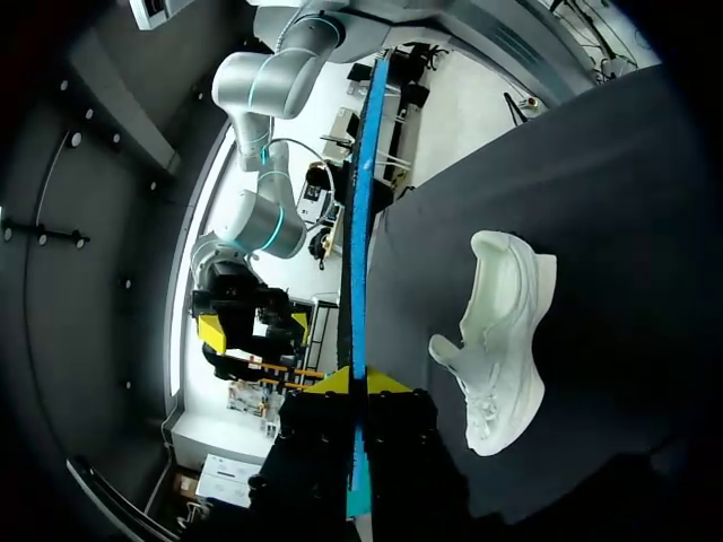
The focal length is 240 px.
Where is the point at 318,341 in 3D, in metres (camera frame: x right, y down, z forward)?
(-0.572, 0.893, 3.176)

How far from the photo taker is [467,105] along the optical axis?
1.731 m

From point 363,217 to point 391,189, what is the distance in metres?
3.273

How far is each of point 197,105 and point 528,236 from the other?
398.0cm

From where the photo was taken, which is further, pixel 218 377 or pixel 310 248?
pixel 310 248

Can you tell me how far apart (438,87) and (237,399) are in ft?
17.468

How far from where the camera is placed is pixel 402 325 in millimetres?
618

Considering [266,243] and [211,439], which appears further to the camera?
[211,439]

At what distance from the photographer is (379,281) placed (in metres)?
0.863

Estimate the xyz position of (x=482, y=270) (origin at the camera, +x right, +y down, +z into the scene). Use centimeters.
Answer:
(15.9, -0.8, 28.0)

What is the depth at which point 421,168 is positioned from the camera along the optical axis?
251.0 cm

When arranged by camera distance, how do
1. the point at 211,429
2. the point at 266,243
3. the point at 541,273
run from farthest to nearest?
1. the point at 211,429
2. the point at 266,243
3. the point at 541,273

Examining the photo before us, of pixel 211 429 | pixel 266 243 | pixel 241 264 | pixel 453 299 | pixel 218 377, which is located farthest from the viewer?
pixel 211 429

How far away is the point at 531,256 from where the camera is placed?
23.0 centimetres

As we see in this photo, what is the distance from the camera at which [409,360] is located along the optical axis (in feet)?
1.762

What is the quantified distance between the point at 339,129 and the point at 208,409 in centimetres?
473.7

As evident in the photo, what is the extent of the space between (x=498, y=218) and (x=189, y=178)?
3.357 meters

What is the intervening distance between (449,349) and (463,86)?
2.882 m

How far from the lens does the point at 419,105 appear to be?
285.5 centimetres

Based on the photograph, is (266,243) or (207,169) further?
(207,169)

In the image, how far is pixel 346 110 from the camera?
10.174 feet

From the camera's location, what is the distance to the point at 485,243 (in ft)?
0.820

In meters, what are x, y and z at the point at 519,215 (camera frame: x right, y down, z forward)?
(0.256, -0.099, 0.312)
